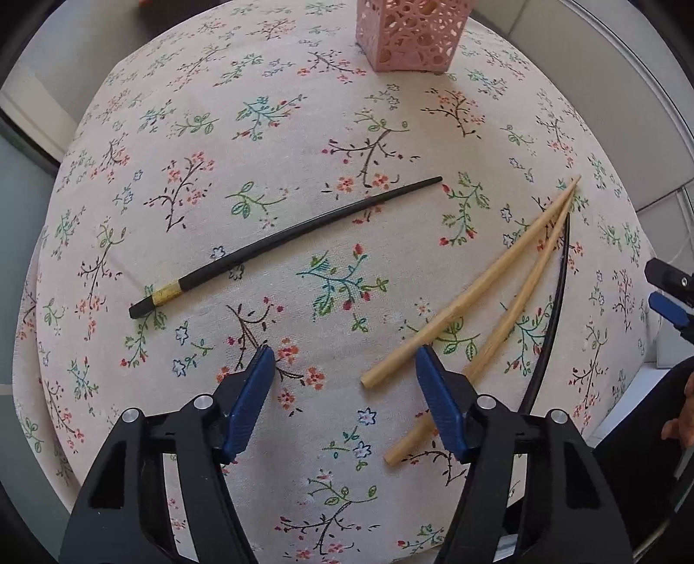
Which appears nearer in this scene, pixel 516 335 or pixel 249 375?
pixel 249 375

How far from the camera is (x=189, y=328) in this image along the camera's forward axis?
12.2 cm

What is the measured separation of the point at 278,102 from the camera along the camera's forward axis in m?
0.153

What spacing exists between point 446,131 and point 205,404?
0.201m

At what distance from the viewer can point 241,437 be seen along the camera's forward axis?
7.1 centimetres

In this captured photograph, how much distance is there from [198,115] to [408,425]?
0.808 feet

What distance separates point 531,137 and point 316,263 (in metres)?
0.208

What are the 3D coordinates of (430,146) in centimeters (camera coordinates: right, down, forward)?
(5.4, -8.8, 15.0)

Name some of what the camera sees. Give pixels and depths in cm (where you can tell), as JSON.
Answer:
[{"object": "black chopstick", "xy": [282, 236], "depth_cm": 13.0}, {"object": "pink perforated holder", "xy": [410, 32]}, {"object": "floral tablecloth", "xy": [303, 129], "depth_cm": 14.8}]

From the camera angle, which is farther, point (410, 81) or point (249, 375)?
point (410, 81)

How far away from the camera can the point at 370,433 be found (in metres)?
0.117

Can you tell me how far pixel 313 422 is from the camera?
11.7 centimetres

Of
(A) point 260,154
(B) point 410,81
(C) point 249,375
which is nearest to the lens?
(C) point 249,375

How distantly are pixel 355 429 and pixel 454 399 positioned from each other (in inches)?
2.36

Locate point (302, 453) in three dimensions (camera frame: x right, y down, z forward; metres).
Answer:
(-0.022, 0.084, 0.113)

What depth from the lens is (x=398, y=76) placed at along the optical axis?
165mm

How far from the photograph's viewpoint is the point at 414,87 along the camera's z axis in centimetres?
16.2

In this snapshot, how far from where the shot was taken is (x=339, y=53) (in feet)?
0.553
